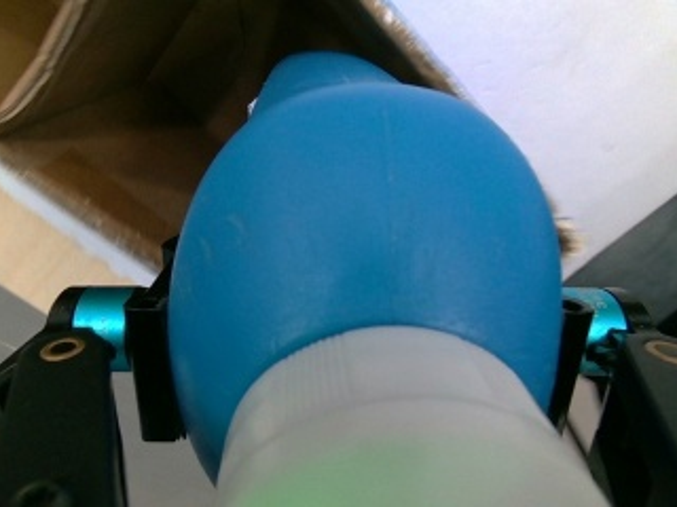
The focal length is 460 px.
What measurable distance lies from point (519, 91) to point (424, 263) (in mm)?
246

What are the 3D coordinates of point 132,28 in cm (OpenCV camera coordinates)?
(-8.0, -8.7, 17.0)

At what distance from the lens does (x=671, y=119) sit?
30.0 cm

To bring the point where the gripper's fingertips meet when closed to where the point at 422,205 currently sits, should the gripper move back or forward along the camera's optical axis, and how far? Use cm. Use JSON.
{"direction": "back", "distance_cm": 3.2}

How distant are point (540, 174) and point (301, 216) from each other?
0.270m

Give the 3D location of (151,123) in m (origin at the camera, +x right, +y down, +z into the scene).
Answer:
(-0.091, -0.063, 0.216)

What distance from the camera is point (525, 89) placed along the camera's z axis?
11.20 inches

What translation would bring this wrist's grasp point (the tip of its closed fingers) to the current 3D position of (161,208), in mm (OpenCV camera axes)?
(-66, -25, 55)

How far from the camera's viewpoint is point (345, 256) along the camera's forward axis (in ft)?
0.257

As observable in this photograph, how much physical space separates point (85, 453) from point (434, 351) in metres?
0.050

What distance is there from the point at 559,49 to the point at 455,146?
0.237 metres

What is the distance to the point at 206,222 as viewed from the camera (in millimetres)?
85

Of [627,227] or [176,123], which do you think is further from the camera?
[627,227]

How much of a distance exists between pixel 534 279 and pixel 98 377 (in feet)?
0.259

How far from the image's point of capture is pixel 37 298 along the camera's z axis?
1.085 ft

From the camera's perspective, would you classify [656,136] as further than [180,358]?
Yes

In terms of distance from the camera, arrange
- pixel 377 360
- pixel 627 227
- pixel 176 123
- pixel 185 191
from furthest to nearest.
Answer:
pixel 627 227 → pixel 176 123 → pixel 185 191 → pixel 377 360

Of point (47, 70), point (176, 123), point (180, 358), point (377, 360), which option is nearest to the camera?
point (377, 360)

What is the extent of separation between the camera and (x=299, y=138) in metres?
0.085

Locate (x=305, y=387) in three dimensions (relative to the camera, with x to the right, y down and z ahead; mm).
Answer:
(-5, 18, 63)

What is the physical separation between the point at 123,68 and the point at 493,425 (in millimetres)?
207

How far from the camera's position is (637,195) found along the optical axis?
0.320 meters

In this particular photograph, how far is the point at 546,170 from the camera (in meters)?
0.308

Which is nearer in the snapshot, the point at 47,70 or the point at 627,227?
the point at 47,70

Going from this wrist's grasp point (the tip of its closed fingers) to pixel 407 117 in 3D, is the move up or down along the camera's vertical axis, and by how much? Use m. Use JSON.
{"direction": "up", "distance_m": 0.033}

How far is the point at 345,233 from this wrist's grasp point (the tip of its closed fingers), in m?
0.036

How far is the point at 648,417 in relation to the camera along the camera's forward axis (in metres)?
0.075
